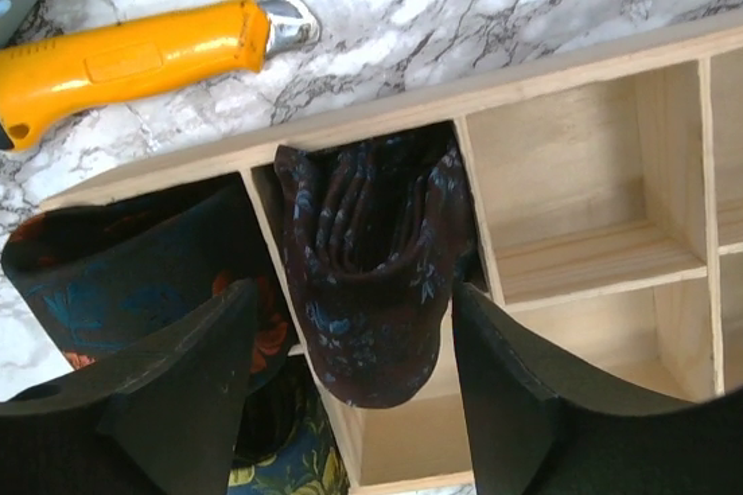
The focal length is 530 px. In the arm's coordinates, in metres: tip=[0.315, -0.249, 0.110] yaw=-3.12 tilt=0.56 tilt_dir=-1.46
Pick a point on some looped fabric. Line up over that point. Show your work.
Looped fabric: at (377, 217)
Where the gripper would land: (353, 291)
Gap right in the image ~ 0.005 m
Gap up in the image ~ 0.015 m
Image right, in the arm's axes = (cos(yaw), sin(yaw)) = (cos(-3.12), sin(-3.12)) = (-1.000, -0.022)
Image up, in the arm's axes = (-sin(yaw), cos(yaw)) = (0.022, -1.000)
Move = gap right * image right + gap up * image up = 0.005 * (-1.000, -0.022) + 0.015 * (0.022, -1.000) = (-0.005, -0.015) m
Goal = tip + move = (0.315, -0.249) + (-0.005, -0.015) = (0.310, -0.264) m
Length of the move = sqrt((-0.005)**2 + (-0.015)**2) = 0.016 m
Already lined up (within 0.02 m)? 0.016 < 0.02, so yes
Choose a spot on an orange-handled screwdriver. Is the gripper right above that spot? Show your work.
Orange-handled screwdriver: at (30, 85)
Where the gripper would land: (353, 291)
Gap right in the image ~ -0.134 m
Gap up in the image ~ 0.053 m
Image right, in the arm's axes = (cos(yaw), sin(yaw)) = (cos(-3.12), sin(-3.12)) = (-1.000, -0.022)
Image up, in the arm's axes = (-sin(yaw), cos(yaw)) = (0.022, -1.000)
Move = gap right * image right + gap up * image up = -0.134 * (-1.000, -0.022) + 0.053 * (0.022, -1.000) = (0.135, -0.050) m
Goal = tip + move = (0.315, -0.249) + (0.135, -0.050) = (0.450, -0.299) m
Length of the move = sqrt(0.135**2 + (-0.050)**2) = 0.144 m
Lined up (within 0.02 m)? 0.144 >= 0.02, so no
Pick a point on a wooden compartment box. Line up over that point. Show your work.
Wooden compartment box: at (634, 166)
Where the gripper would land: (353, 291)
Gap right in the image ~ 0.111 m
Gap up in the image ~ 0.020 m
Image right, in the arm's axes = (cos(yaw), sin(yaw)) = (cos(-3.12), sin(-3.12)) = (-1.000, -0.022)
Image up, in the arm's axes = (-sin(yaw), cos(yaw)) = (0.022, -1.000)
Move = gap right * image right + gap up * image up = 0.111 * (-1.000, -0.022) + 0.020 * (0.022, -1.000) = (-0.111, -0.022) m
Goal = tip + move = (0.315, -0.249) + (-0.111, -0.022) = (0.204, -0.271) m
Length of the move = sqrt((-0.111)**2 + (-0.022)**2) = 0.113 m
Already lined up (within 0.02 m)? 0.113 >= 0.02, so no
